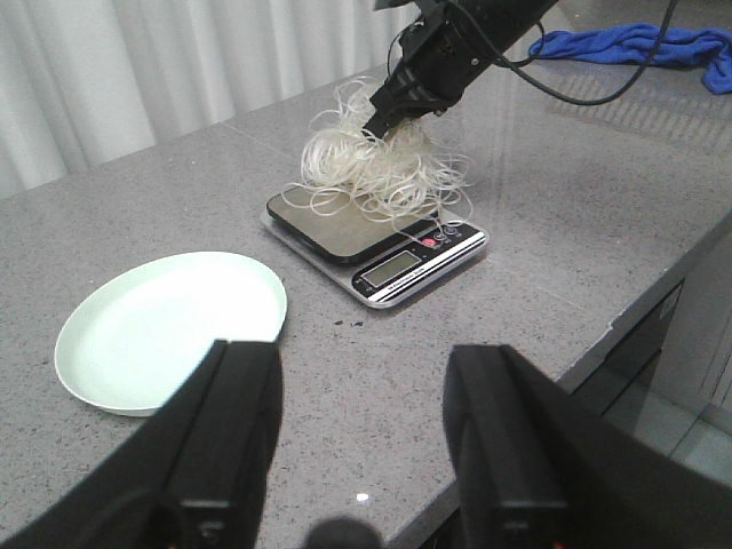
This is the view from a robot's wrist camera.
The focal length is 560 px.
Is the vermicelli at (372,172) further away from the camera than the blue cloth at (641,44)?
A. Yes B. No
B. No
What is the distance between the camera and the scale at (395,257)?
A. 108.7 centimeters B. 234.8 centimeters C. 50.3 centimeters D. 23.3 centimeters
C. 50.3 centimeters
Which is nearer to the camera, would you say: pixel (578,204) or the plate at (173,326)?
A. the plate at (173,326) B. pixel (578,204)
A. the plate at (173,326)
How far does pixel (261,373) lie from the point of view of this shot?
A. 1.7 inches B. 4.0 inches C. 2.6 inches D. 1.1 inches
B. 4.0 inches
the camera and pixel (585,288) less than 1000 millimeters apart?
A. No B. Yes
B. Yes
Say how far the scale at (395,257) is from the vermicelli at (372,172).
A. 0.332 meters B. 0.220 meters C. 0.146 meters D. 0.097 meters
D. 0.097 meters
